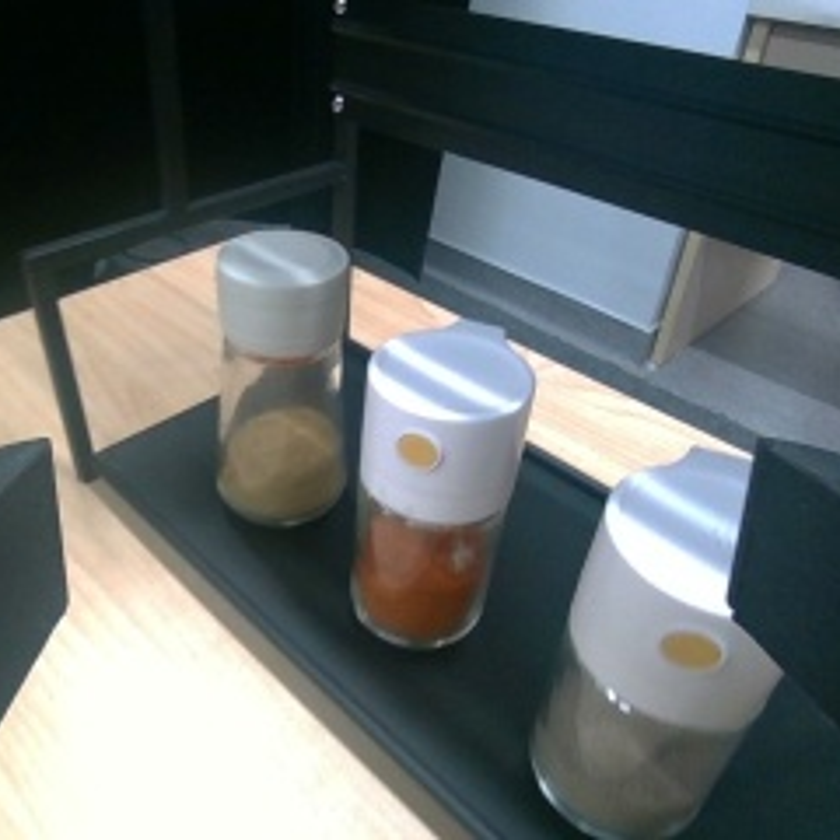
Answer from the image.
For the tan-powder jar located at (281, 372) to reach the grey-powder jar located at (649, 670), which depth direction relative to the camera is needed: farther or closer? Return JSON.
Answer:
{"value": "closer"}
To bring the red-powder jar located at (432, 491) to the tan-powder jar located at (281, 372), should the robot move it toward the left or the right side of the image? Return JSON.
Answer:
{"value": "left"}
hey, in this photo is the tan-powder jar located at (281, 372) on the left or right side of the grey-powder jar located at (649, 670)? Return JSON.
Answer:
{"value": "left"}
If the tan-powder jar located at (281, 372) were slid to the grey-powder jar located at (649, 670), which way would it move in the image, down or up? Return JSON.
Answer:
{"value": "down"}
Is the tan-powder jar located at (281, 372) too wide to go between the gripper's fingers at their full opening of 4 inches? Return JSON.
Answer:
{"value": false}
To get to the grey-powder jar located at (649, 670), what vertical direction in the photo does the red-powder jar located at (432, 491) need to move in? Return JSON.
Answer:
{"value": "down"}
